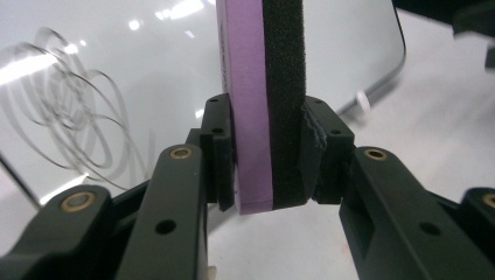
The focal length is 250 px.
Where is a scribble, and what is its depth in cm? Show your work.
Position in the image: (65, 98)
Edges: (42, 156), (109, 78)
Size in the image = √((109 - 42)² + (156 - 78)²) = 103 px
Physical size ≈ 6.2 cm
Depth = focal length · physical size / size in the image = 250 · 6.2 / 103 = 15.0 cm
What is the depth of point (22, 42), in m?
0.146
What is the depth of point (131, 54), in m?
0.173
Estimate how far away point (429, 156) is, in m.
0.264
